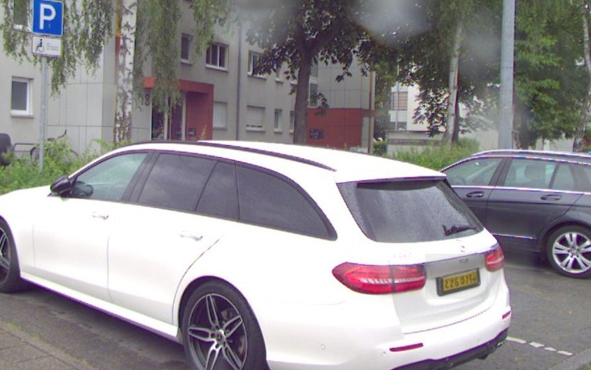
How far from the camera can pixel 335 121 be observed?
131ft

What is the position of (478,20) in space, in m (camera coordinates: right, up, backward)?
(6.01, 5.33, -24.60)

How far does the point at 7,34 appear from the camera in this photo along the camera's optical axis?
11278 millimetres

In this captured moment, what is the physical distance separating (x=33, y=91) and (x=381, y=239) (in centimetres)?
1918

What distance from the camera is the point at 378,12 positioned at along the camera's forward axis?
87.4 feet

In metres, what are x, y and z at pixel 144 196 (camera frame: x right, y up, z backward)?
(-1.09, -0.08, -4.92)

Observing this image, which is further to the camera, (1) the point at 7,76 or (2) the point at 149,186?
(1) the point at 7,76

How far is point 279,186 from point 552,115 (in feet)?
137

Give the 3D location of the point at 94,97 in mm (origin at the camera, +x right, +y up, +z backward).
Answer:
(-6306, 2640, -21100)

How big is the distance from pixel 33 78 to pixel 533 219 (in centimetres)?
1695

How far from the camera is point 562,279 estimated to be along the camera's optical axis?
8.63 meters

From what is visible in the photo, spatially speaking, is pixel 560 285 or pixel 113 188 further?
pixel 560 285

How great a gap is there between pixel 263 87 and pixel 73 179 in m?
30.8

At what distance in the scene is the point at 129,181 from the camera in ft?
16.5

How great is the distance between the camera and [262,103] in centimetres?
3589

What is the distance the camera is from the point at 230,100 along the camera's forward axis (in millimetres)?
32905

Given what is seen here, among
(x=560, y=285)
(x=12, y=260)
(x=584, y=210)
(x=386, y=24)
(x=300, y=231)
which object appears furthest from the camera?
(x=386, y=24)

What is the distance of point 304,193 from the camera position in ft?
13.6

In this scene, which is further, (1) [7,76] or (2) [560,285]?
(1) [7,76]

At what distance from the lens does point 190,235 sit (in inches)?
176

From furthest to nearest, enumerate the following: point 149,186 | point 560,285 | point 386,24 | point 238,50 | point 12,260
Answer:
point 238,50, point 386,24, point 560,285, point 12,260, point 149,186

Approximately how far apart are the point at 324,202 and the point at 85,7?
35.8 feet

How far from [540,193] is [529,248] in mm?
683
